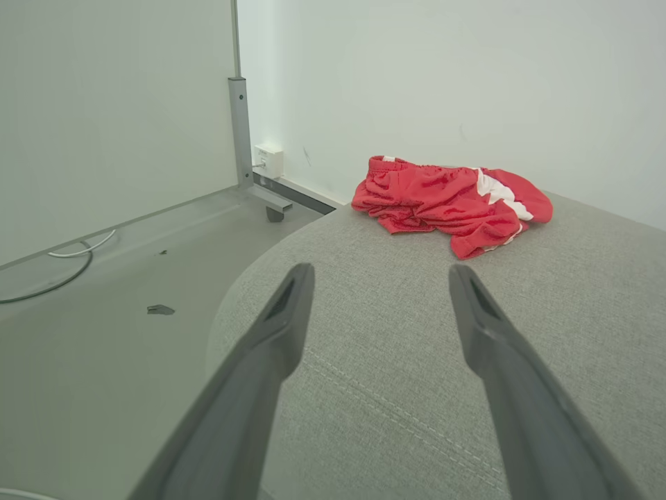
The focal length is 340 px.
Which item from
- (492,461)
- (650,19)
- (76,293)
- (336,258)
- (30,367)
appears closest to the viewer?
(492,461)

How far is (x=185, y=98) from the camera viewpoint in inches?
33.01

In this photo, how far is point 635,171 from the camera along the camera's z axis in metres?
0.559

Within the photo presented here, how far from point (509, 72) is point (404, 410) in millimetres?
672

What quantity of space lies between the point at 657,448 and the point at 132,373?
26.39 inches

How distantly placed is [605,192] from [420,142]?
0.403 m

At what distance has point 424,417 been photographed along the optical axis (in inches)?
8.85

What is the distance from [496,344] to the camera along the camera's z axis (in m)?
0.072

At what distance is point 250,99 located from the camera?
1.088 m

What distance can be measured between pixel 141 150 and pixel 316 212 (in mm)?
489

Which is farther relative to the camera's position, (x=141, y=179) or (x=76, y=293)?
(x=141, y=179)

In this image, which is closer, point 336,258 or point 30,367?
point 336,258

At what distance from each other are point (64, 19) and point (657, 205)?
1.137 m

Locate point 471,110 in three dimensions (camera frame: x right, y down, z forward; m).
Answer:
(0.297, -0.300, 0.695)

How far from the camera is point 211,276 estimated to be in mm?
812

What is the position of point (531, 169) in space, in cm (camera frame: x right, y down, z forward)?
(41.6, -16.9, 67.0)

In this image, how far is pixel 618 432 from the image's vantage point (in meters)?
0.199

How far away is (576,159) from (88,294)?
102.8 centimetres

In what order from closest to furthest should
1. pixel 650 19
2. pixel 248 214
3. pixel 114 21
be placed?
pixel 650 19
pixel 114 21
pixel 248 214

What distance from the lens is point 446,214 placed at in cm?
35.4

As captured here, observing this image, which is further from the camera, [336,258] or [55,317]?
[55,317]

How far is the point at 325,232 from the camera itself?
38.7 centimetres

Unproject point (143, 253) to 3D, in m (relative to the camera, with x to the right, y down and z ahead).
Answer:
(-0.464, 0.008, 0.883)
